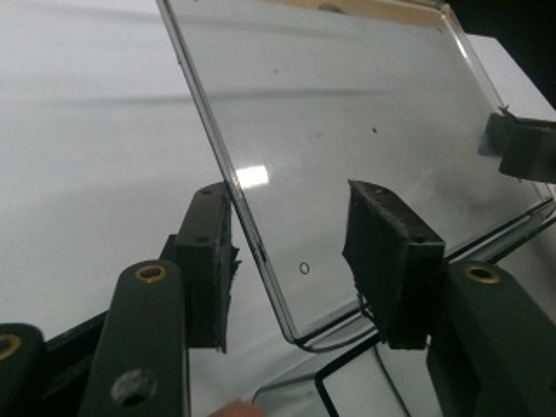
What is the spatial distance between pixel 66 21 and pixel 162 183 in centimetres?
8.6

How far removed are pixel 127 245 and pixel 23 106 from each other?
63 mm

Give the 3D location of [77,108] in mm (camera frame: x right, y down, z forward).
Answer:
(-76, -38, 136)

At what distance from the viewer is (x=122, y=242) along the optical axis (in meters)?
0.121

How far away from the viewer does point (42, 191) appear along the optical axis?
11.6 cm

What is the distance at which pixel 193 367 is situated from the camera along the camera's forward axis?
0.115m

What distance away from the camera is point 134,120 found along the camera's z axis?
0.484 feet

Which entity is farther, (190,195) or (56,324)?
(190,195)

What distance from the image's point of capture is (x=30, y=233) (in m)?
0.108

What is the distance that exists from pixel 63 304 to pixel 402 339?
91 millimetres

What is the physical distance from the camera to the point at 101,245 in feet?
0.386

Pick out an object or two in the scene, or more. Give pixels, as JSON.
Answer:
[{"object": "lid", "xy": [353, 113]}]

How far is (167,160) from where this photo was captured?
5.76 inches

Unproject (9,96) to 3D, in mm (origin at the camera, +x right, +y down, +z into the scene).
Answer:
(-95, -40, 125)

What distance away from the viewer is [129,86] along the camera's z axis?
154 mm

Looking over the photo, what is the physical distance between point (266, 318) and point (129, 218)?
2.37 inches

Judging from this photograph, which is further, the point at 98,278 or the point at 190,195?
the point at 190,195

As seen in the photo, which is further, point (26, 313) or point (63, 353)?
point (26, 313)
